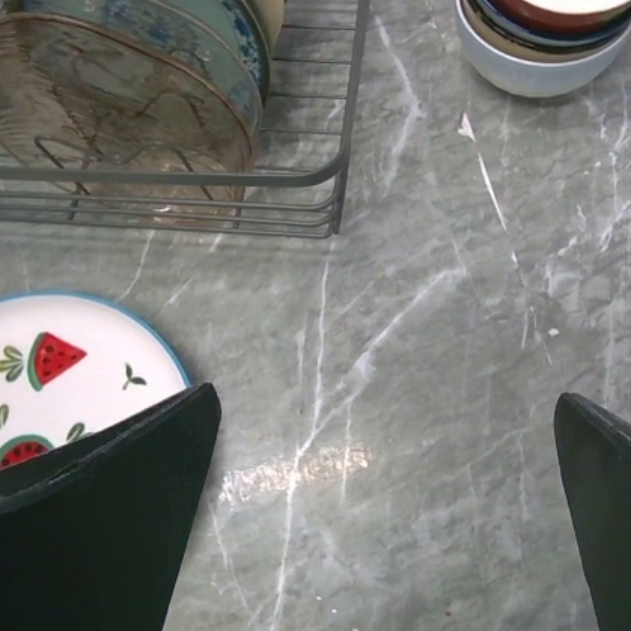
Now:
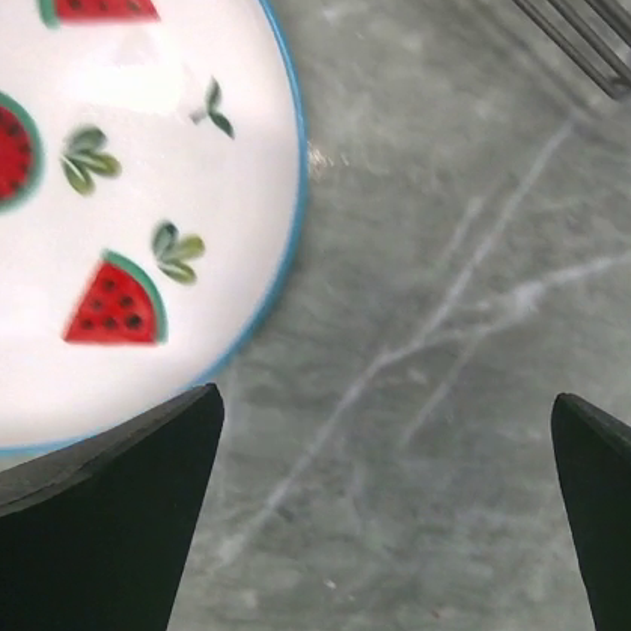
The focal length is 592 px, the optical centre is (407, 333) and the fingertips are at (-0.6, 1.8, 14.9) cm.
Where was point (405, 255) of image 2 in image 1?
[276, 387]
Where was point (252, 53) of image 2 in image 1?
[136, 340]
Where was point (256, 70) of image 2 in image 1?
[142, 346]
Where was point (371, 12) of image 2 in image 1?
[190, 286]
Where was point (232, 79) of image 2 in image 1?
[133, 357]
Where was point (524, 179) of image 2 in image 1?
[320, 307]
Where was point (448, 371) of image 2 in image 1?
[344, 436]
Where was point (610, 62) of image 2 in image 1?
[326, 223]
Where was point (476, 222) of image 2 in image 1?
[306, 344]
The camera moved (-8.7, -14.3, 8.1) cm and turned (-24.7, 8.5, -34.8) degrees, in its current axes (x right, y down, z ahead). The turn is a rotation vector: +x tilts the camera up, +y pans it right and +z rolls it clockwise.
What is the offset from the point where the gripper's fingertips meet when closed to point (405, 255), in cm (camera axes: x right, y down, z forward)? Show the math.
Match in image 1: (276, 387)
Lens distortion: small
Corrected for the turn = (276, 387) rotated by (24.7, -8.5, 34.8) degrees = (243, 7)
Shift in y = 7 - 255 = -248 px
Pixels from centre = 7 - 333 = -326 px
Depth = (focal length * move down - pixels from centre * move ahead) / shift = (592 * (-14.3) - (-326) * 8.1) / (-248) = (-8465.6 - (-2640.6)) / (-248) = -5825 / (-248) = 23.5 cm
Right of the camera = (x - centre x) * depth / focal length = (405 - 407) * 23.5 / 592 = -0.1 cm
Down from the camera = (y - centre y) * depth / focal length = (255 - 333) * 23.5 / 592 = -3.1 cm
From the fingertips = (right, down, depth) - fingertips = (-0.1, -3.1, 23.5) - (-0.6, 1.8, 14.9) = (0.5, -4.9, 8.6) cm
Between the fingers? no
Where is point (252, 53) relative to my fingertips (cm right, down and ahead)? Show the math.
Match in image 1: (136, 340)
Lens distortion: small
Corrected for the turn = (136, 340) rotated by (24.7, -8.5, 34.8) degrees = (114, -166)
Shift in y = -166 - 53 = -219 px
Pixels from centre = -166 - 333 = -499 px
Depth = (focal length * move down - pixels from centre * move ahead) / shift = (592 * (-14.3) - (-499) * 8.1) / (-219) = (-8465.6 - (-4041.9)) / (-219) = -4423.7 / (-219) = 20.2 cm
Right of the camera ~ -5.4 cm
Down from the camera ~ -9.7 cm
From the fingertips = (right, down, depth) - fingertips = (-5.4, -9.7, 20.2) - (-0.6, 1.8, 14.9) = (-4.8, -11.5, 5.3) cm
Between the fingers? no
